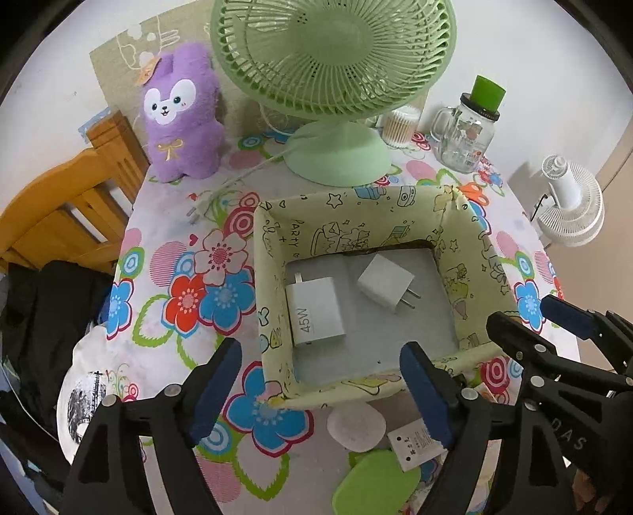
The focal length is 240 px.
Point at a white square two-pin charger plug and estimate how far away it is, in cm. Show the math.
Location: (313, 303)
Edges: (308, 281), (320, 341)
Size in pixels = √((320 - 308)² + (341 - 281)²) = 61 px
Actual size ≈ 5.6 cm
Depth = focal length · actual size / size in pixels = 240 · 5.6 / 61 = 22.0 cm
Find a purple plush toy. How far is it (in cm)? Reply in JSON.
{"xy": [185, 133], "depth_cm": 25.9}
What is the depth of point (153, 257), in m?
0.27
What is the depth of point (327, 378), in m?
0.21
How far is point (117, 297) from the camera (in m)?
0.24
